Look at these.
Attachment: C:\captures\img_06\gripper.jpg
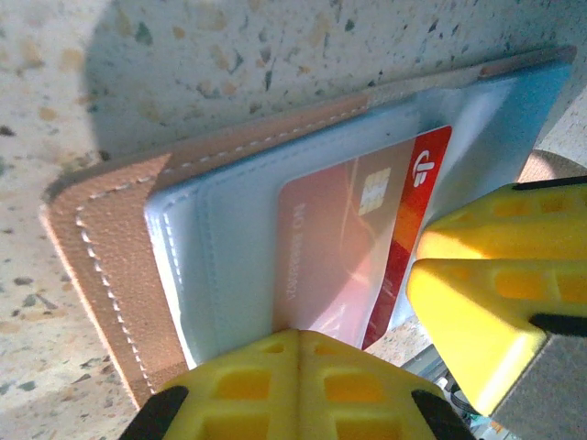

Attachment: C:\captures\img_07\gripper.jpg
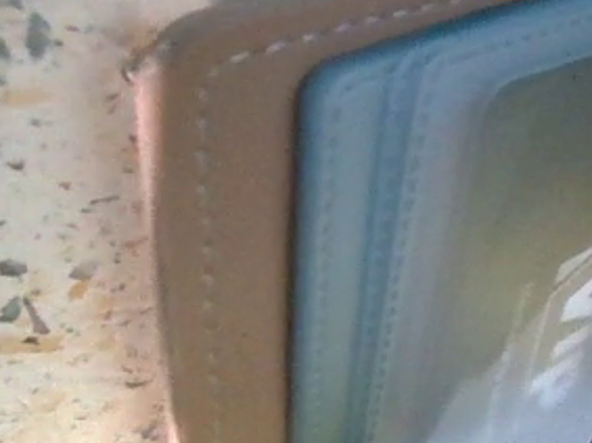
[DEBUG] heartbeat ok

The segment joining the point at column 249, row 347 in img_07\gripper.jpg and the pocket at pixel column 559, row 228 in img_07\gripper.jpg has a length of 4 centimetres.
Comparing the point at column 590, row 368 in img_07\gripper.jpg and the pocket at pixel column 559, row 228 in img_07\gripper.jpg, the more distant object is the point at column 590, row 368 in img_07\gripper.jpg.
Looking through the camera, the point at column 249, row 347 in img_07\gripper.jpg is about 7 centimetres away.
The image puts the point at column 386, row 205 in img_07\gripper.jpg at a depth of 7 centimetres.
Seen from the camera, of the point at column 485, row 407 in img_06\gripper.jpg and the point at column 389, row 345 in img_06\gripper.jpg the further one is the point at column 389, row 345 in img_06\gripper.jpg.
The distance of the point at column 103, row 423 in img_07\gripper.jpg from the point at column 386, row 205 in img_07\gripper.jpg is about 3 centimetres.
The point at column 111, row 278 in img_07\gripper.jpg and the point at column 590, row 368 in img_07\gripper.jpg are 8 centimetres apart.
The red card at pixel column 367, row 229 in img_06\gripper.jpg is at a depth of 9 centimetres.
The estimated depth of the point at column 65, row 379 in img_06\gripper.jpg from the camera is 7 centimetres.
